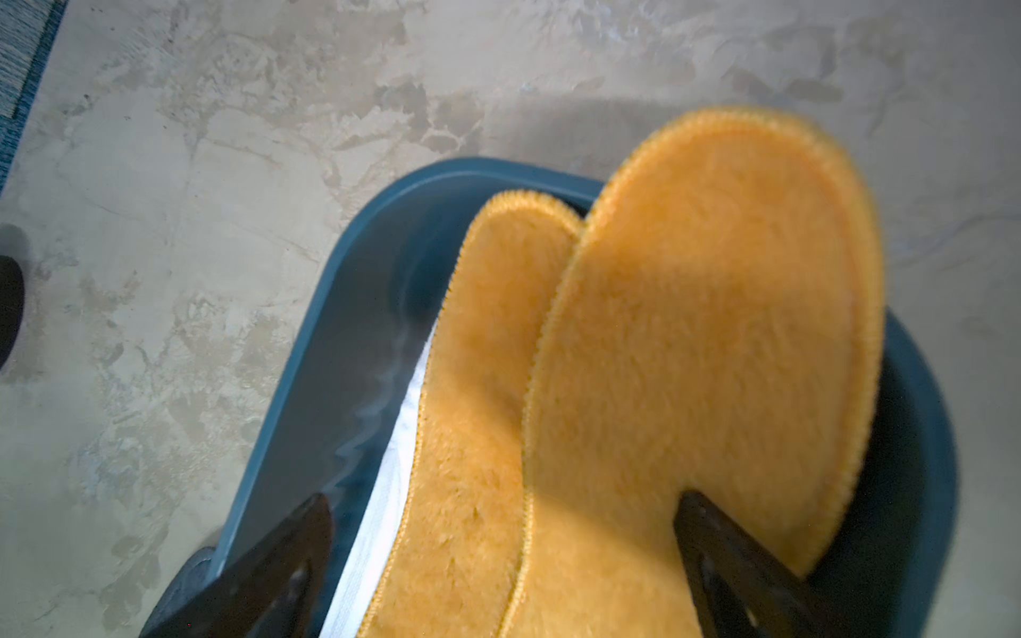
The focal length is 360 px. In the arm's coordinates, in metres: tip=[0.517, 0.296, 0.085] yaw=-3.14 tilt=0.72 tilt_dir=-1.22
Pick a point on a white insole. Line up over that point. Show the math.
White insole: pixel (385, 485)
Where the gripper would land: (525, 499)
Error right in the image ≈ -0.073 m
Error up in the image ≈ -0.007 m, ignoring height (the point only appears above the landing spot because of the viewpoint)
Image right, in the arm's axes = (cos(yaw), sin(yaw)) = (cos(-3.14), sin(-3.14)) = (-1.000, -0.002)
Image up, in the arm's axes = (-sin(yaw), cos(yaw)) = (0.002, -1.000)
Move = error right × image right + error up × image up = -0.073 × (-1.000, -0.002) + (-0.007) × (0.002, -1.000) = (0.073, 0.007) m
Goal = tip + move = (0.517, 0.296) + (0.073, 0.007) = (0.590, 0.303) m
Distance to move = √(0.073² + 0.007²) = 0.073 m
Already lined up (within 0.02 m)? 0.073 ≥ 0.02, so no
